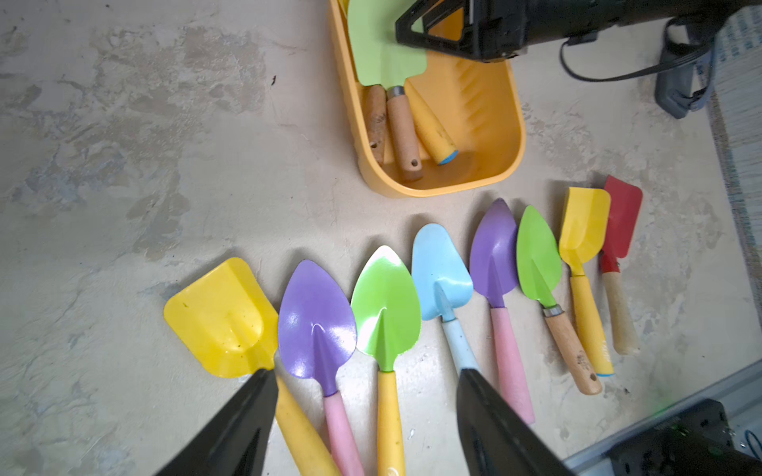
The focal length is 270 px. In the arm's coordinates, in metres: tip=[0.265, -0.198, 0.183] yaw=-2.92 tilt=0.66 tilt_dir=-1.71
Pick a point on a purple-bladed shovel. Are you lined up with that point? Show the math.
Purple-bladed shovel: pixel (316, 323)
Going straight down, the gripper lands at: (323, 316)
Gap right in the picture ≈ -0.006 m
Gap up in the picture ≈ -0.006 m
Picture right, in the arm's axes = (cos(yaw), sin(yaw)) = (cos(-2.92), sin(-2.92)) = (-0.976, -0.220)
Picture up, in the arm's axes = (-sin(yaw), cos(yaw)) = (0.220, -0.976)
Move = gap right × picture right + gap up × picture up = -0.006 × (-0.976, -0.220) + (-0.006) × (0.220, -0.976) = (0.005, 0.007) m
Goal = tip + move = (0.265, -0.198) + (0.005, 0.007) = (0.270, -0.191) m
Length of the move = √(0.005² + 0.007²) = 0.009 m
Lined up (within 0.02 m)? 0.009 < 0.02, so yes
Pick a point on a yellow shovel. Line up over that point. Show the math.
Yellow shovel: pixel (588, 202)
Going straight down, the gripper lands at: (323, 316)
Gap right in the picture ≈ 0.312 m
Gap up in the picture ≈ 0.114 m
Picture right, in the arm's axes = (cos(yaw), sin(yaw)) = (cos(-2.92), sin(-2.92)) = (-0.976, -0.220)
Picture up, in the arm's axes = (-sin(yaw), cos(yaw)) = (0.220, -0.976)
Move = gap right × picture right + gap up × picture up = 0.312 × (-0.976, -0.220) + 0.114 × (0.220, -0.976) = (-0.279, -0.180) m
Goal = tip + move = (0.265, -0.198) + (-0.279, -0.180) = (-0.014, -0.378) m
Length of the move = √((-0.279)² + (-0.180)²) = 0.332 m
Lined up to begin with (within 0.02 m)? 0.332 ≥ 0.02, so no
